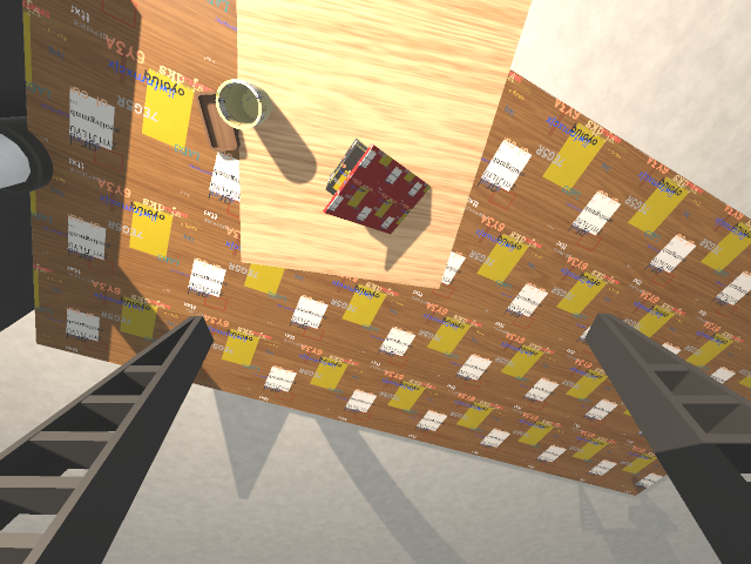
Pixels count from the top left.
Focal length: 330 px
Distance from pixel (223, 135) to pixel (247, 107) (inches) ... 1.9
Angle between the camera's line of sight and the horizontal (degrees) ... 60
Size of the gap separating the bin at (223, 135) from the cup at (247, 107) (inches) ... 0.4
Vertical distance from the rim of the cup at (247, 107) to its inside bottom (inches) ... 2.7
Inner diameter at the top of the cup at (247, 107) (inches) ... 1.7
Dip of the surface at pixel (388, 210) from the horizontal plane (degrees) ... 44
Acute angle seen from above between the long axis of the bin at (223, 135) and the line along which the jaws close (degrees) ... 88
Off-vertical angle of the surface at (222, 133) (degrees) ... 90
